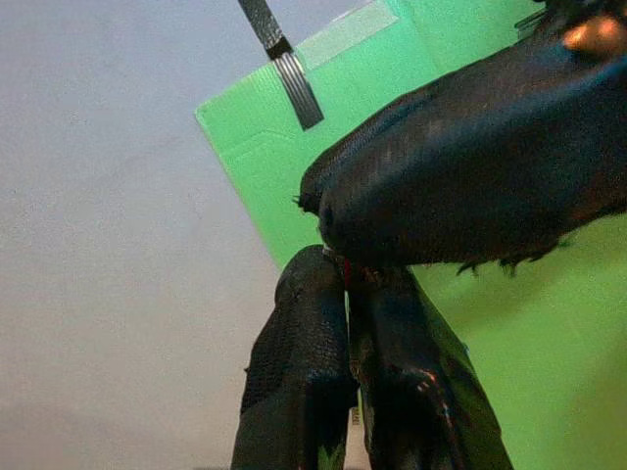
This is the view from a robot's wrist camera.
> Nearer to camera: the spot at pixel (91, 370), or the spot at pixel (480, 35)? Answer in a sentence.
In this photo, of the spot at pixel (91, 370) and the spot at pixel (480, 35), the one closer to the camera is the spot at pixel (480, 35).
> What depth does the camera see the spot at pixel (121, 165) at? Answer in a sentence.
The picture puts the spot at pixel (121, 165) at a depth of 31.5 centimetres.
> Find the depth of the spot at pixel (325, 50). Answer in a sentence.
Along the camera's viewing axis, the spot at pixel (325, 50) is 28.9 centimetres out.
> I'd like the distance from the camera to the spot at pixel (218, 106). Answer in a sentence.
The spot at pixel (218, 106) sits 30.1 centimetres from the camera.
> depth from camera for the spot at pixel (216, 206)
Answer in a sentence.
The z-distance from the camera to the spot at pixel (216, 206) is 31.1 centimetres.
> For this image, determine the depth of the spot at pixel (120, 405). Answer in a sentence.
The estimated depth of the spot at pixel (120, 405) from the camera is 34.1 centimetres.
